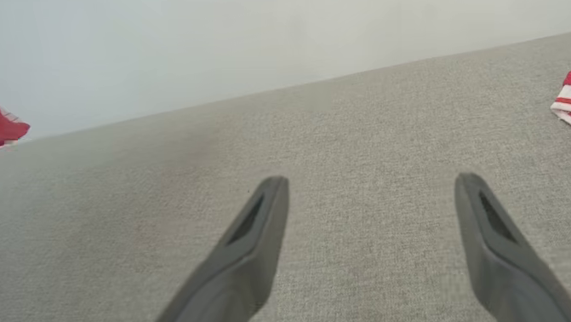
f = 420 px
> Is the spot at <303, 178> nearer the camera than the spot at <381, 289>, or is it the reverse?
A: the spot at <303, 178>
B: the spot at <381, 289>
B
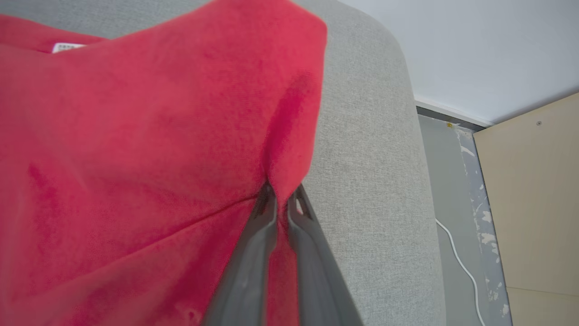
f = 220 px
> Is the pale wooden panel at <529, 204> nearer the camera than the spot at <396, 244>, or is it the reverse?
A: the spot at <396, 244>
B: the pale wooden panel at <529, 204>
A
